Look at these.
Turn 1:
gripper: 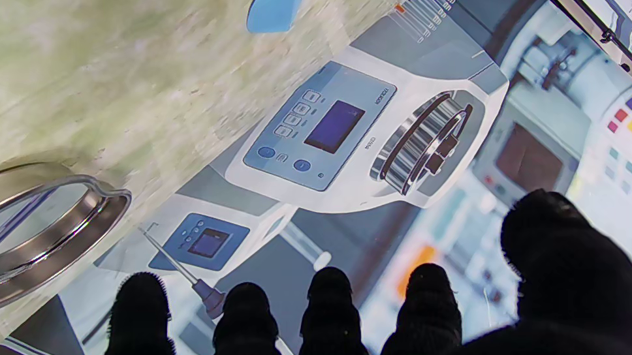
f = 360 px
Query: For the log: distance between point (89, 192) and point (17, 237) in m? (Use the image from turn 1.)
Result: 0.05 m.
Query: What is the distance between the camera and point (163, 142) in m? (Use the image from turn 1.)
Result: 0.34 m.
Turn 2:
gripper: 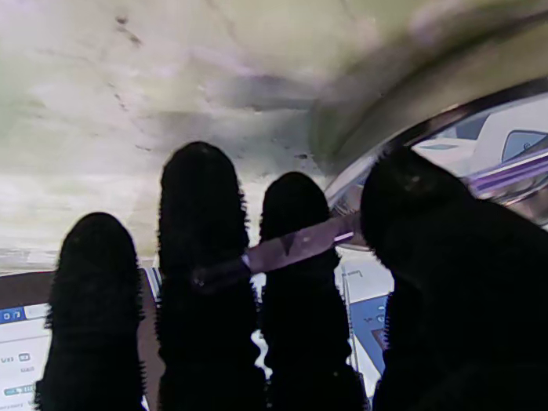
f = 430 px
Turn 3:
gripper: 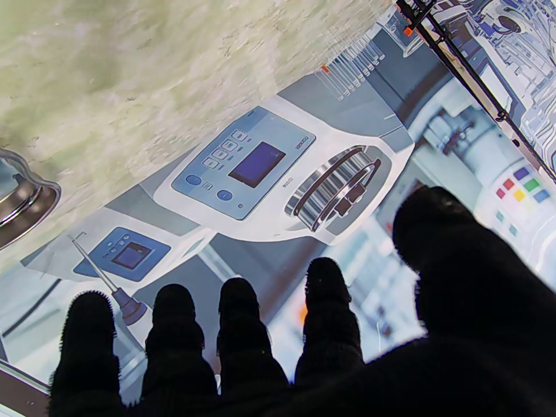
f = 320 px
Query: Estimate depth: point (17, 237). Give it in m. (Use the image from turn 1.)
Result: 0.25 m.
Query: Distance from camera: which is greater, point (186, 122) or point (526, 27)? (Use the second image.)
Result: Point (186, 122).
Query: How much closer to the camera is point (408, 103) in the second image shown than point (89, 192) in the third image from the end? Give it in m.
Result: 0.17 m.
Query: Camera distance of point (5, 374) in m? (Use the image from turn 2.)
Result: 0.41 m.
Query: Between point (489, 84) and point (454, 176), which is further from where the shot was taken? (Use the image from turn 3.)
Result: Point (489, 84).
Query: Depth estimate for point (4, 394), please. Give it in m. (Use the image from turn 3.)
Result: 0.41 m.
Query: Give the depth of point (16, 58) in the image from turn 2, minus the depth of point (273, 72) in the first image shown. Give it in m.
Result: -0.34 m.
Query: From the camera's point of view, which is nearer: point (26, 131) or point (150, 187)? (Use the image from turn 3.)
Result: Point (26, 131).
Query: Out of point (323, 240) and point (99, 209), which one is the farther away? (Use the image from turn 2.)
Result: Point (99, 209).
